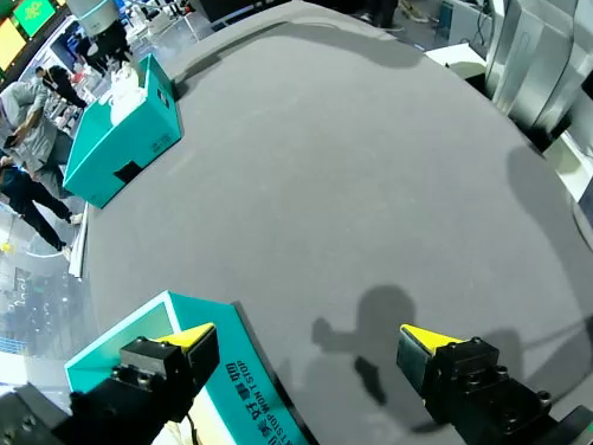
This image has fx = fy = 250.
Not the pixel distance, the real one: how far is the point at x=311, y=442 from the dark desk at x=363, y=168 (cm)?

40.4 cm

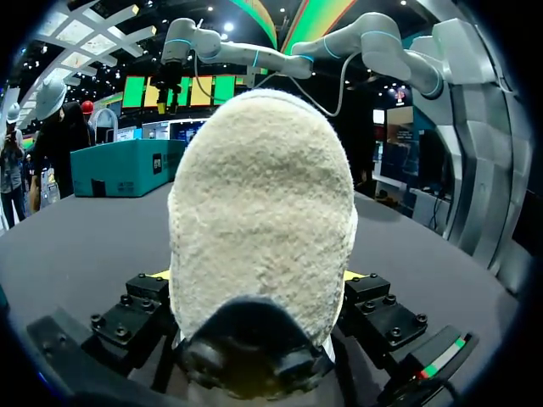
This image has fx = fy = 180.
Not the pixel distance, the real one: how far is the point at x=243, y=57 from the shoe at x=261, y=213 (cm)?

73.2 cm

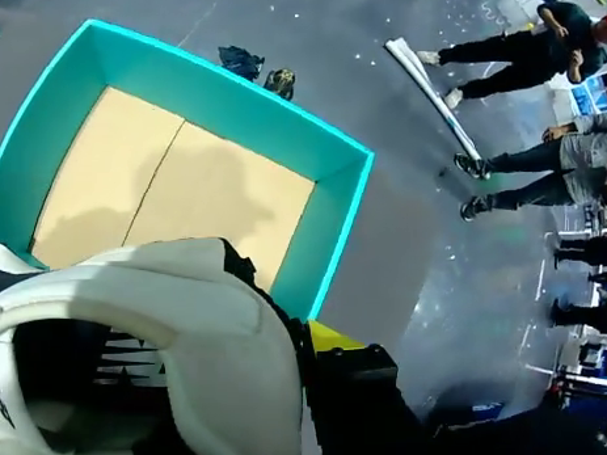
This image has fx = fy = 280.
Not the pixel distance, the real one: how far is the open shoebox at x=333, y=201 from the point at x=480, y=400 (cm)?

276.2 cm

